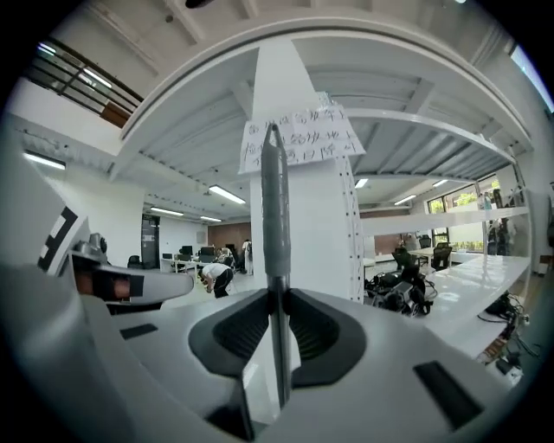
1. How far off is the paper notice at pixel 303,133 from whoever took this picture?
approximately 281 millimeters
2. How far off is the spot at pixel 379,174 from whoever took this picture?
approximately 827 millimeters
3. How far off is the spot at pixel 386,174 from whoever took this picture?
approximately 811 millimeters
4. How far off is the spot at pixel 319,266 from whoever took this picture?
approximately 258 millimeters
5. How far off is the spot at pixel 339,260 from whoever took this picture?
approximately 250 millimeters
